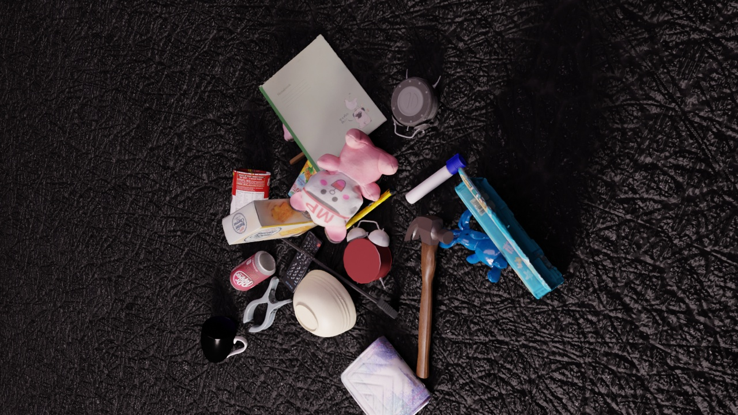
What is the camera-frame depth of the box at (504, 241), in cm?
85.1
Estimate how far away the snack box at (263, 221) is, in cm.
111.0
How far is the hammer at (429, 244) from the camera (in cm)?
100.8
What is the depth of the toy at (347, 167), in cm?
105.3
